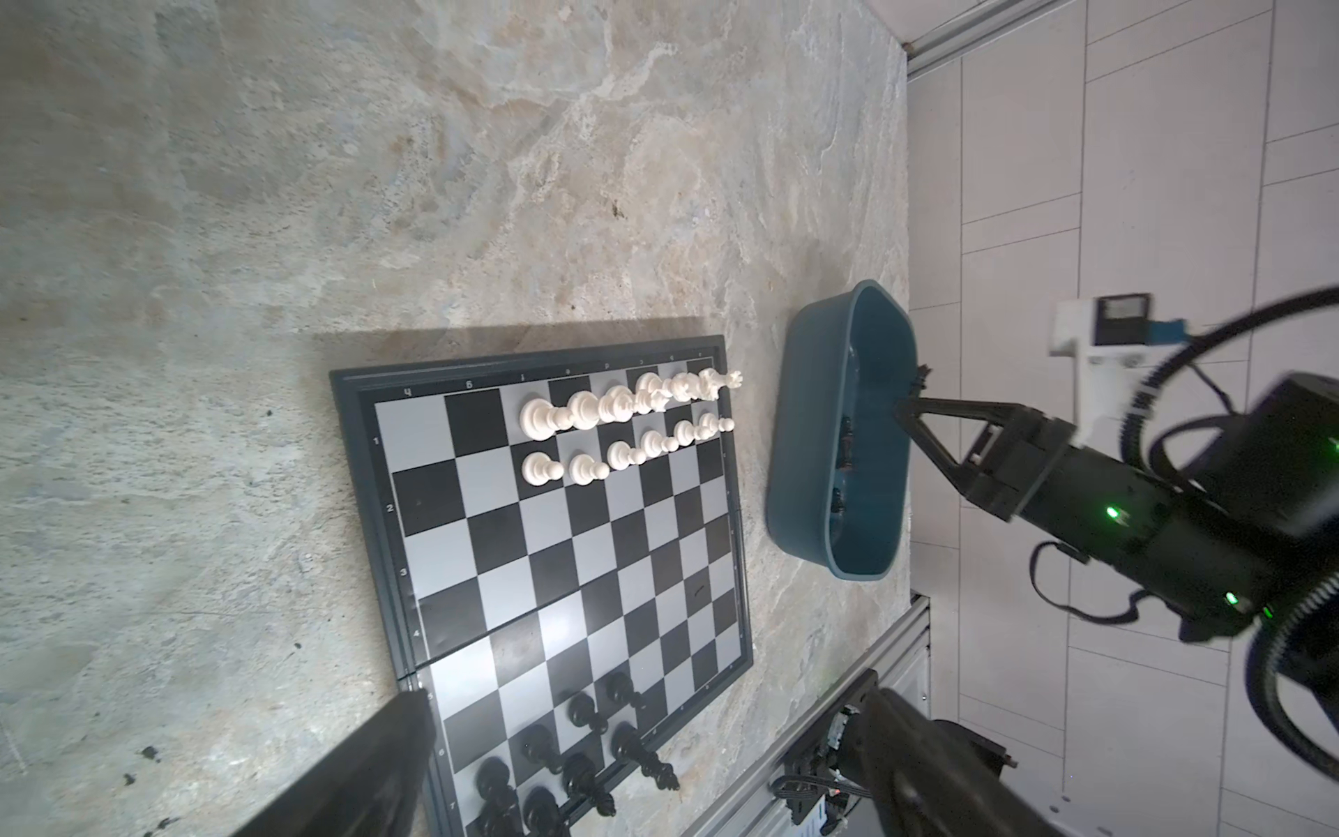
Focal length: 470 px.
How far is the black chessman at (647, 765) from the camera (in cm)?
26.7
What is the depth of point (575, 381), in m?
0.261
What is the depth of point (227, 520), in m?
0.181
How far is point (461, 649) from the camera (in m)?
0.223
